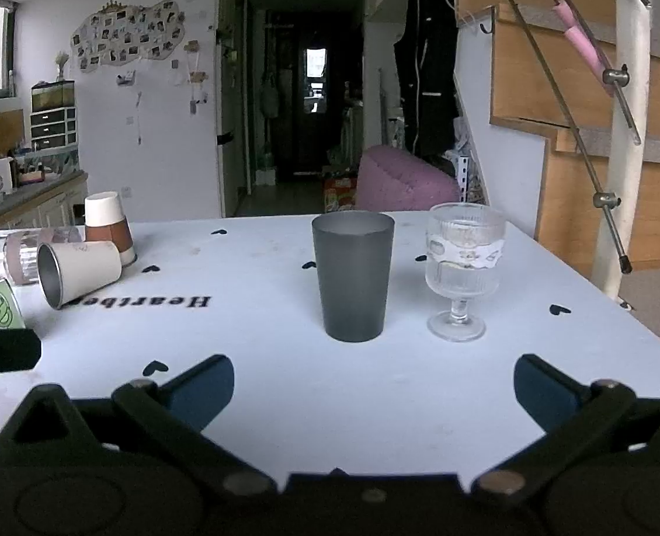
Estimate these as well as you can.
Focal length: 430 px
Depth to point [544, 78], please. [meters] Just the number.
0.7
Give me the depth of point [15, 115]. [meters] Just the number.
2.4
What's the depth of point [363, 167] in this frame in meters? Just the number.
1.5
Point [569, 486] further away than point [232, 229]? Yes or no?
No
How far is point [569, 486] from point [363, 167] in meters? Just the number.
1.5
distance point [15, 115] and point [191, 41]
[meters] Just the number.
1.4
what depth is point [24, 87] at
[meters] Just the number.
2.4
What is the distance between the camera and point [191, 41] in meters? Just the number.
2.5
